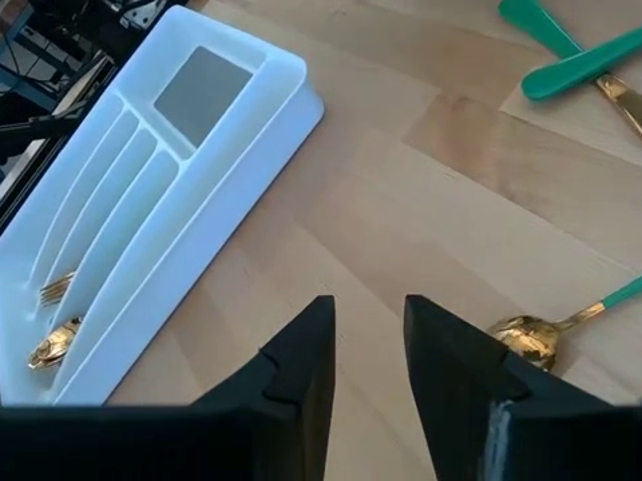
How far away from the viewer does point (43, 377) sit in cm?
41.5

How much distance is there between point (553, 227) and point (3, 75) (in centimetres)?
213.1

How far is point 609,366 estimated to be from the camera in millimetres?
193

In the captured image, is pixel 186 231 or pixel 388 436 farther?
pixel 186 231

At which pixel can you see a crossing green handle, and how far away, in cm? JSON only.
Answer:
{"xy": [610, 46], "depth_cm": 23.9}

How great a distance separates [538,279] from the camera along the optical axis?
0.733ft

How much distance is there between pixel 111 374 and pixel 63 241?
21.4cm

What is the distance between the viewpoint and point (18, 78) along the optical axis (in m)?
1.77

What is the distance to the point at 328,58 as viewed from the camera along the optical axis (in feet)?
1.29

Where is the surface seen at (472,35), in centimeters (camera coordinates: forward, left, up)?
(30.9, -11.0, 14.9)

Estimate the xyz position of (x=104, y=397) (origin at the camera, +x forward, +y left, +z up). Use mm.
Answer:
(378, 186, -136)

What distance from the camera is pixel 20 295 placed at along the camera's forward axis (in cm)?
51.0

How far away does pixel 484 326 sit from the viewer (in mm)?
230

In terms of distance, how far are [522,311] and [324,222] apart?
0.496 feet

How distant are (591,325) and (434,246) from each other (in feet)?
0.31

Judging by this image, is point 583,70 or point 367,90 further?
point 367,90

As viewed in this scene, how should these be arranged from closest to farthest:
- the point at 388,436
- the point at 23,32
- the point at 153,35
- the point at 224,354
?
the point at 388,436 < the point at 224,354 < the point at 153,35 < the point at 23,32

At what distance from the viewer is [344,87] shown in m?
0.37
